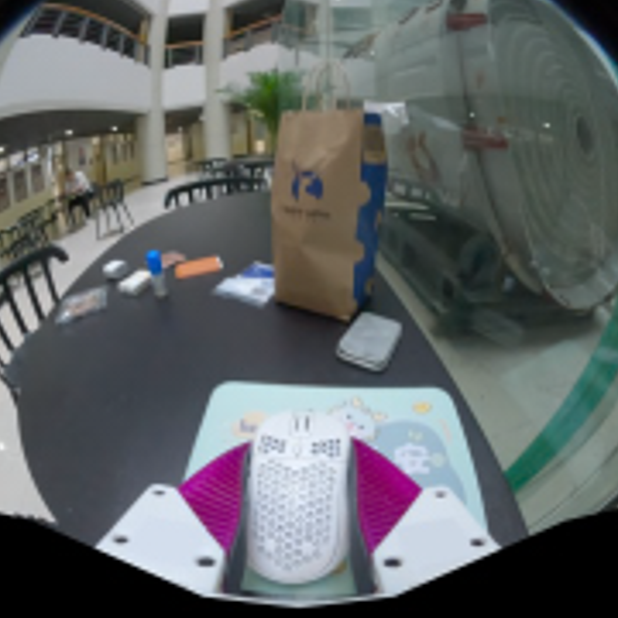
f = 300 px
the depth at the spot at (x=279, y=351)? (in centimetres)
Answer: 37 centimeters
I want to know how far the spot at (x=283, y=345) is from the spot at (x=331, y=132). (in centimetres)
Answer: 27 centimeters
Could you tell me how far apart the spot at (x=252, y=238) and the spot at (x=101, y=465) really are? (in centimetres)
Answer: 63 centimeters
